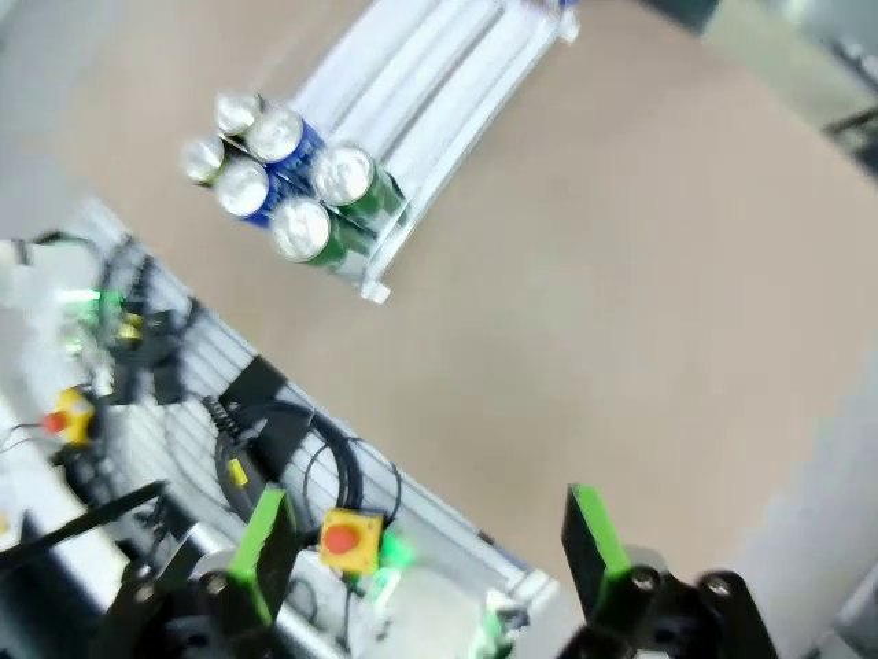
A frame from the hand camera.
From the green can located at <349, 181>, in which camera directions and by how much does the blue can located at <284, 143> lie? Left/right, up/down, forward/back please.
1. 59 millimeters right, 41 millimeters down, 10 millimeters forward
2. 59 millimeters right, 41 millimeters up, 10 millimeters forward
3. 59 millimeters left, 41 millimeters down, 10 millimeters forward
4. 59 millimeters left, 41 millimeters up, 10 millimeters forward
4
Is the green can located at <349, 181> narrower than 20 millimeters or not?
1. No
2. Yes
1
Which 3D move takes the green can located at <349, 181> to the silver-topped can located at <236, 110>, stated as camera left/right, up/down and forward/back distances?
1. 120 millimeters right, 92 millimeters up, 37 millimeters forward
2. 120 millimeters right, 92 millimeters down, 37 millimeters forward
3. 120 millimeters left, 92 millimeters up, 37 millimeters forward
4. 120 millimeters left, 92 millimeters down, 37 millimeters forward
3
